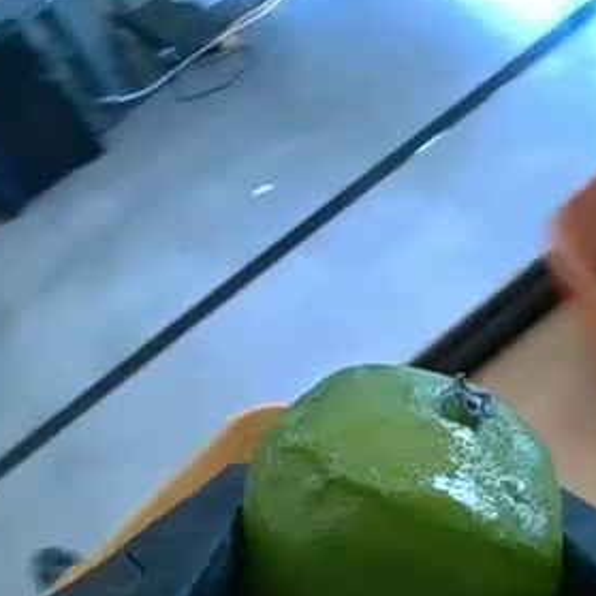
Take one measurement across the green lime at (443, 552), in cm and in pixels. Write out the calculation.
Actual size ≈ 3.7 cm
Edge pixels: (244, 552), (562, 552)
Size in pixels = 562 - 244 = 318 px
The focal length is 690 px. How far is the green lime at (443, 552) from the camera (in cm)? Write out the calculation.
Depth = focal length × actual size / size in pixels = 690 × 3.7 / 318 = 8.0 cm
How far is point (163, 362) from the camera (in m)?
1.80
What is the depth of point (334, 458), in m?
0.08
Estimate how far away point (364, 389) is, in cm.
9.1
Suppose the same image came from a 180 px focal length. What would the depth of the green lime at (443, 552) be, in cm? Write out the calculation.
Depth = focal length × actual size / size in pixels = 180 × 3.7 / 318 = 2.1 cm
